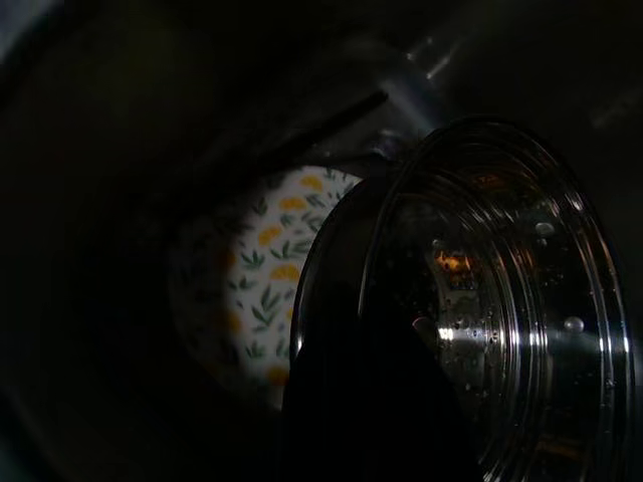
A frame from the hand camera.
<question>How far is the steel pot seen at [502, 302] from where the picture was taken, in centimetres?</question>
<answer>The steel pot seen at [502, 302] sits about 20 centimetres away.</answer>
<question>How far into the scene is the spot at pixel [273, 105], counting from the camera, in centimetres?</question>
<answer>Estimated at 29 centimetres.</answer>
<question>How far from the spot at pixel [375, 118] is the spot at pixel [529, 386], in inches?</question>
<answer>It comes to 10 inches.</answer>
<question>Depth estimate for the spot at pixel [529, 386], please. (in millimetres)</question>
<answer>I'd say 185 millimetres.</answer>
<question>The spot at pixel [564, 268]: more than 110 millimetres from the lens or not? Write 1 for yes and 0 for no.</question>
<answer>1</answer>
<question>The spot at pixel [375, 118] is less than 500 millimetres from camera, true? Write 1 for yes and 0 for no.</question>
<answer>1</answer>
